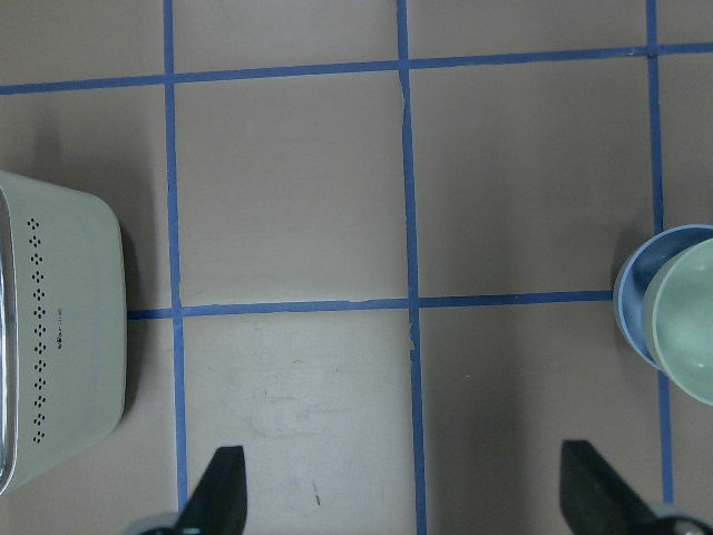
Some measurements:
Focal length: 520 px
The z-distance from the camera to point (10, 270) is 0.366 m.
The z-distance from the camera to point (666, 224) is 0.498 m.
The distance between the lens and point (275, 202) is 0.518 m.
